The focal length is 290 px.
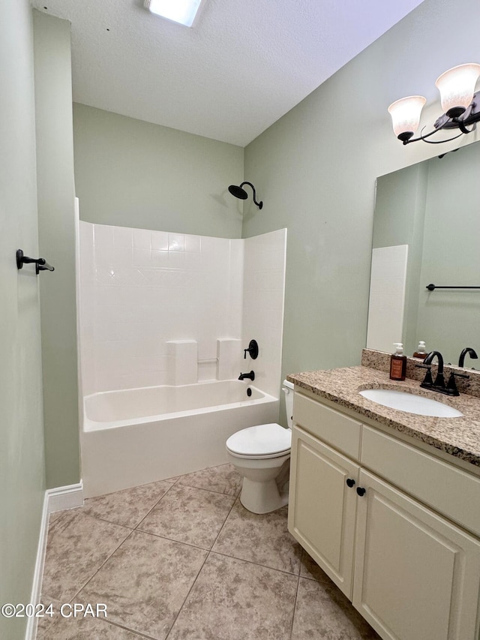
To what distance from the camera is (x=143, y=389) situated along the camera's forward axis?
2.61 meters

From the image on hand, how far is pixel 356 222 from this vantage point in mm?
1735

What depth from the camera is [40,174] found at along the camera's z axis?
5.10ft

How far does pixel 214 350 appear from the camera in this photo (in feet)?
9.55

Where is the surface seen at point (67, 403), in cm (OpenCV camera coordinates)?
(-102, 49, 171)

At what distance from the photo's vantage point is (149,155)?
2.51 m

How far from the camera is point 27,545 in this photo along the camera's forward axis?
107 cm

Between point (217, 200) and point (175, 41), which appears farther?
point (217, 200)

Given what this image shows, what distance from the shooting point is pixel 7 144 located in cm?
86

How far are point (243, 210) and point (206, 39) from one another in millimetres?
1400

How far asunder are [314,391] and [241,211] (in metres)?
2.21

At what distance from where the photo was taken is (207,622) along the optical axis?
1146mm

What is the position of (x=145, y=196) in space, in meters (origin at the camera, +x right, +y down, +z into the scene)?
(-0.82, -1.07, 2.53)

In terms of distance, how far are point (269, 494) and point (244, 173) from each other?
9.06 feet

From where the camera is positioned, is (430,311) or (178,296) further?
(178,296)

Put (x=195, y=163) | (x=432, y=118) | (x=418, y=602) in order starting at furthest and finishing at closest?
(x=195, y=163) > (x=432, y=118) > (x=418, y=602)

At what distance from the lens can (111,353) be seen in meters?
2.49

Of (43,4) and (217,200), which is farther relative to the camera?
(217,200)

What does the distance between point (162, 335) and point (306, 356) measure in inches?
52.3

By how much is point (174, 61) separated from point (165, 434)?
2.38 meters

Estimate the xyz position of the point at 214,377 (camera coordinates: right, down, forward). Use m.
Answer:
(-0.26, 0.57, 2.92)

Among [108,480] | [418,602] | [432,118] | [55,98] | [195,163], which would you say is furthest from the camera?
[195,163]

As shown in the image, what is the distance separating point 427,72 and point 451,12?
204 mm
